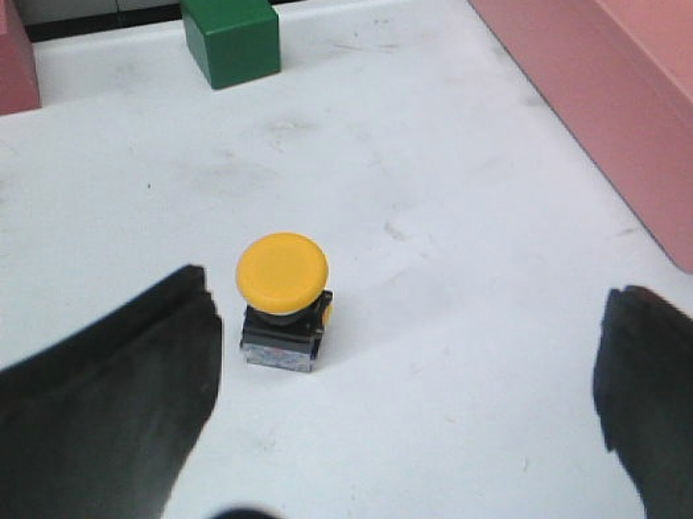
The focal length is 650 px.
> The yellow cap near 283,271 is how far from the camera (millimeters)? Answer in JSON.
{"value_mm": 271}
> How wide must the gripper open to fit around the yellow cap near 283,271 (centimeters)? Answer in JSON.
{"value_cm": 3.7}
